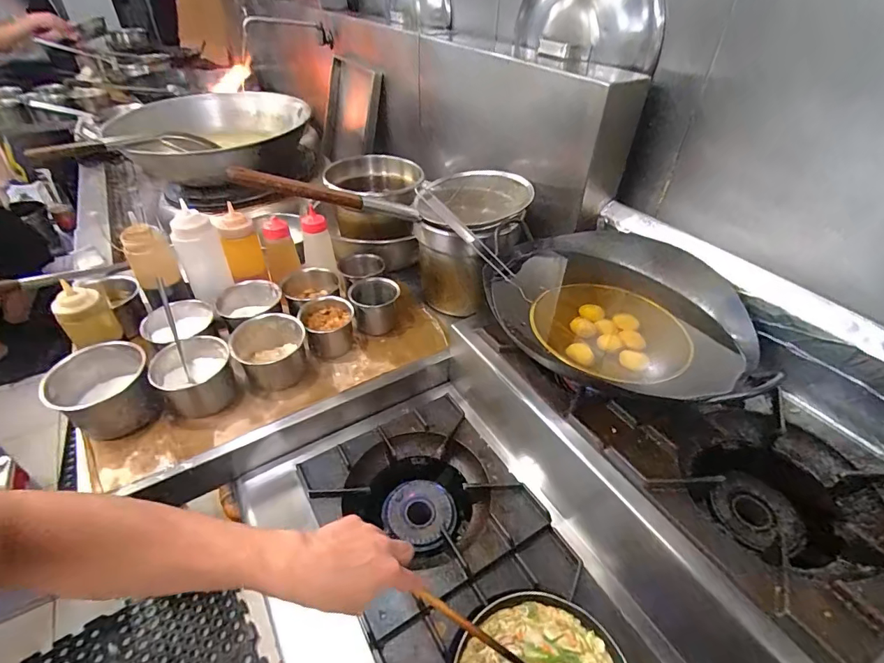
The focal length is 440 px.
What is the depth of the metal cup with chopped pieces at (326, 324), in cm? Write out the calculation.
Edges: (326, 296), (326, 360)
True size ≈ 12.1 cm
Size in the image = 360 − 296 = 64 px
Distance from the camera = focal length × true size ÷ size in the image = 440 × 12.1 ÷ 64 = 83.2 cm
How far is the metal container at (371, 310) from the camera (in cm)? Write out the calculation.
Edges: (375, 277), (375, 336)
True size ≈ 12.1 cm
Size in the image = 336 − 277 = 59 px
Distance from the camera = focal length × true size ÷ size in the image = 440 × 12.1 ÷ 59 = 90.2 cm
